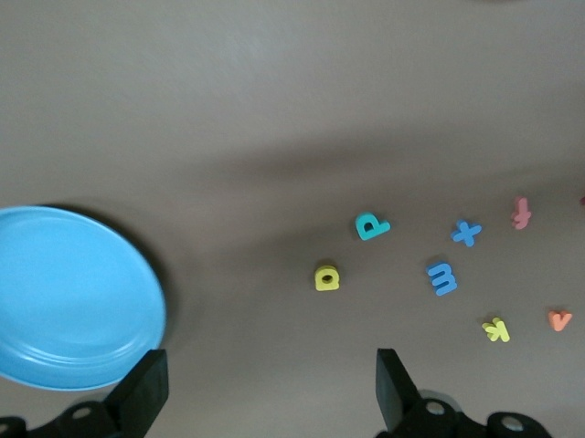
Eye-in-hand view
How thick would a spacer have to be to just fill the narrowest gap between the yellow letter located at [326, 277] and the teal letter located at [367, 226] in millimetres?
41 mm
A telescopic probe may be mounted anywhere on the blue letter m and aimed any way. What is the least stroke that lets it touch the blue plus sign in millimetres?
25 mm
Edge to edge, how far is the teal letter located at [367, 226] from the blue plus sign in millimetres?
66 mm
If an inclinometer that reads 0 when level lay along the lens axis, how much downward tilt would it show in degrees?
71°
